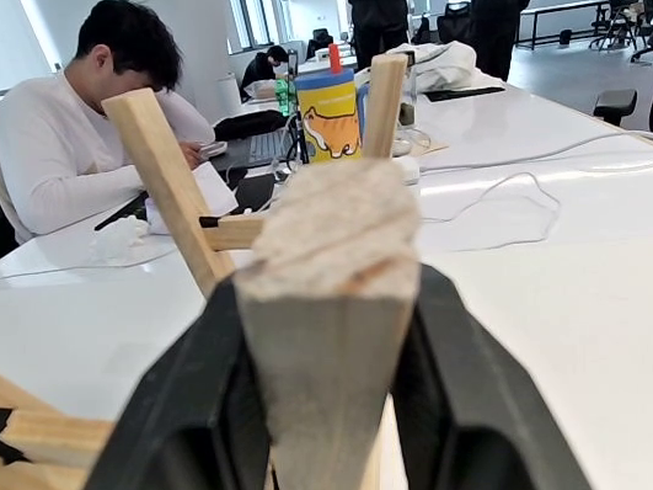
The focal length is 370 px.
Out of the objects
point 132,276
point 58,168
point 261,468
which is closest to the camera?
point 261,468

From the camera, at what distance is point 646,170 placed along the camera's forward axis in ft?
1.821

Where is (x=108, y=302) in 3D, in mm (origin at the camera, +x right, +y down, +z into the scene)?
(-281, 74, 476)

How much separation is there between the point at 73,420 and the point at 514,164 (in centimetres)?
70.3

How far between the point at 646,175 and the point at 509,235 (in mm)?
261

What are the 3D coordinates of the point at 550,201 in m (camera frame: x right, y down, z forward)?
(0.310, -0.060, 0.525)

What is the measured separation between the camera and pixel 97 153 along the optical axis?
3.133ft

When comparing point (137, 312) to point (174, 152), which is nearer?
point (174, 152)

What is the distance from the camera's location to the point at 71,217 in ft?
2.475

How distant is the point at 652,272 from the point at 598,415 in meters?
0.196

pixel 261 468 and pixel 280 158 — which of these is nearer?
pixel 261 468

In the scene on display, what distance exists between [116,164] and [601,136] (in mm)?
1129

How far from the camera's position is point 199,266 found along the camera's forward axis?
0.161m

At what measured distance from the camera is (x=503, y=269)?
406 millimetres

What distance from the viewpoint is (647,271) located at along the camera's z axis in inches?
14.45

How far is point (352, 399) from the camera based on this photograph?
6.8cm

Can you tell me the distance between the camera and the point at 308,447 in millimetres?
77

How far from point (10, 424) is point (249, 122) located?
1.210m

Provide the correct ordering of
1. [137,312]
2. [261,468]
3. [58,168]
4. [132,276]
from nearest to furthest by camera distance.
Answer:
[261,468], [137,312], [132,276], [58,168]

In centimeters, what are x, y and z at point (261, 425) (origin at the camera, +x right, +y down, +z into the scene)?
(-1.2, 3.4, 6.9)

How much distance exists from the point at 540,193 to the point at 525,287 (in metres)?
0.236

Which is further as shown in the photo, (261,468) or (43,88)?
(43,88)

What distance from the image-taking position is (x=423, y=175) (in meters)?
0.691
